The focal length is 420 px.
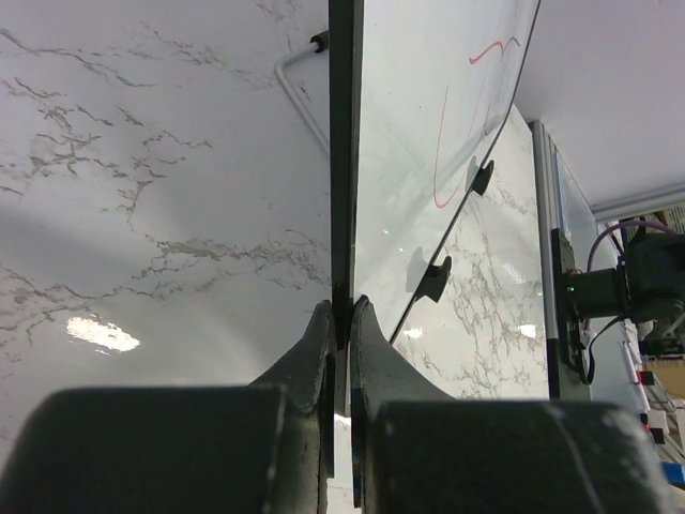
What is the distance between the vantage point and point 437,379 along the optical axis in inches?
11.66

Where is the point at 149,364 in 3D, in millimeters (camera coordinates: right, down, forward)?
(-73, 39, 153)

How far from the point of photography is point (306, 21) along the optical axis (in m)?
0.268

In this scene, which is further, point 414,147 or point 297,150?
point 297,150

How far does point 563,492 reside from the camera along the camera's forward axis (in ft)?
0.096

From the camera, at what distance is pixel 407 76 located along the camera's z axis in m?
0.126

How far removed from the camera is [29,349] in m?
0.127

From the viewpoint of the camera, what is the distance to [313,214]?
23.5 centimetres

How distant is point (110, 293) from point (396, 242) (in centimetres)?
10.9

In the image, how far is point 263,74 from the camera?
0.229 m

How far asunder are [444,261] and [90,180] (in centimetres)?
24.6

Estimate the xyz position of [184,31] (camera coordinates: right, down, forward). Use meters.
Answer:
(-0.077, -0.107, 0.195)

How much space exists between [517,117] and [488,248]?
29.8 centimetres

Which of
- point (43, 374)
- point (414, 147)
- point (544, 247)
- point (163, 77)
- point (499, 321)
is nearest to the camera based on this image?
point (43, 374)

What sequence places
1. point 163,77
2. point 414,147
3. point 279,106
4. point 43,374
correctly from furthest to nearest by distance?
point 279,106
point 163,77
point 414,147
point 43,374

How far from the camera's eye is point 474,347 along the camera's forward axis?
1.151 ft

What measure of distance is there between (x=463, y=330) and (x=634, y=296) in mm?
285

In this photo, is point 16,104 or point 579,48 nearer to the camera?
point 16,104

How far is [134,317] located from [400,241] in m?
0.108

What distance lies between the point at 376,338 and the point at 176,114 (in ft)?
0.460

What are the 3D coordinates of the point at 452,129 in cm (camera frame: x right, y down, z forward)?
(5.3, -6.6, 21.2)

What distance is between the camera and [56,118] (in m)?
0.146

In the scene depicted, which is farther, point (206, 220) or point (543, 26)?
point (543, 26)
